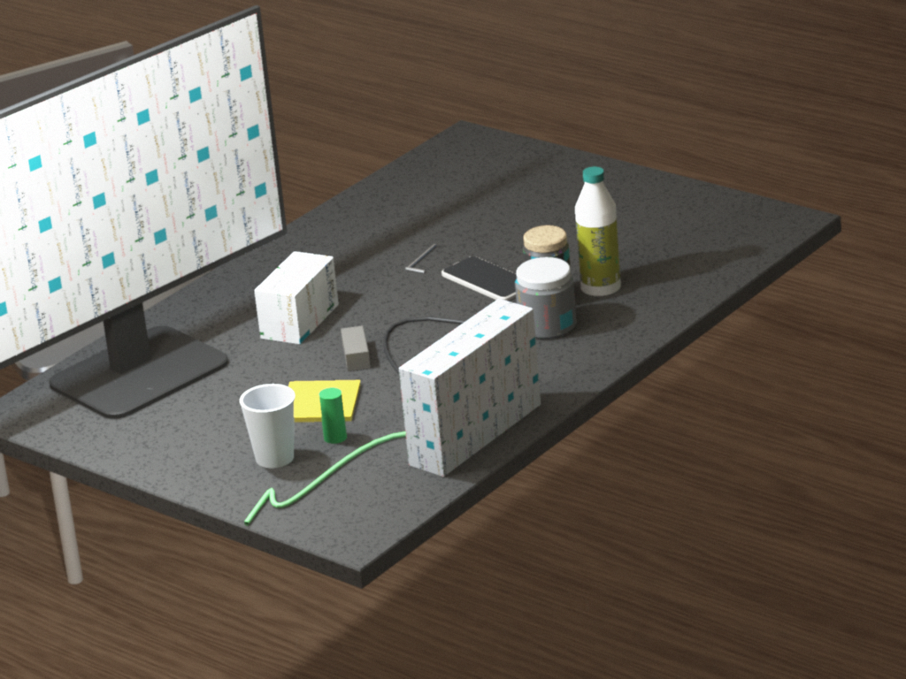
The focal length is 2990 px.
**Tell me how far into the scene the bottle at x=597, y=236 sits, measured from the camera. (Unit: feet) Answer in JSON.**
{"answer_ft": 14.2}

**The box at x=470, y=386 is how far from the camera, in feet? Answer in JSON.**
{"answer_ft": 13.0}

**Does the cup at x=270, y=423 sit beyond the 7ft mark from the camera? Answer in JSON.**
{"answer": true}

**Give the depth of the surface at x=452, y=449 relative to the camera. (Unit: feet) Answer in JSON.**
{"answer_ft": 13.0}

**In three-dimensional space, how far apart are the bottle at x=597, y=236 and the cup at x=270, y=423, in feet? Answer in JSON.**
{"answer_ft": 2.1}

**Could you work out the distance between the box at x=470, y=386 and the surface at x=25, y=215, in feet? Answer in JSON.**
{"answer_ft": 2.1}

